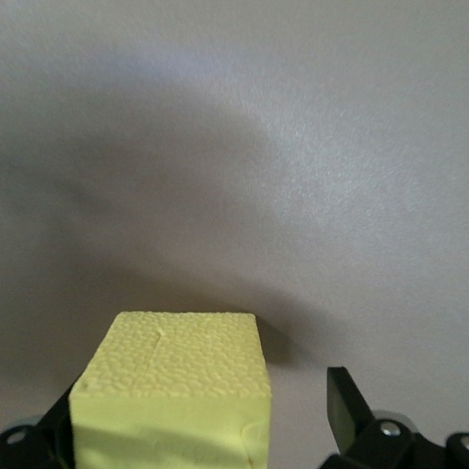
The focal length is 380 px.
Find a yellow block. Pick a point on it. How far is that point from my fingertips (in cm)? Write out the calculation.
Where the fingertips would meet: at (216, 373), depth ≈ 16.4 cm
Yellow block: at (173, 393), depth ≈ 10.6 cm
Ahead = object depth - fingertip depth = 10.6 - 16.4 = -5.8 cm
Right of the fingertips ≈ -0.8 cm
Down from the fingertips ≈ -1.5 cm
Distance = √(ahead² + right² + down²) = √((-5.8)² + (-0.8)² + (-1.5)²) = 6.0 cm
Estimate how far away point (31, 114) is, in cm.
14.1
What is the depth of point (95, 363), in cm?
12.0
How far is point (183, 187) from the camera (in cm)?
15.0
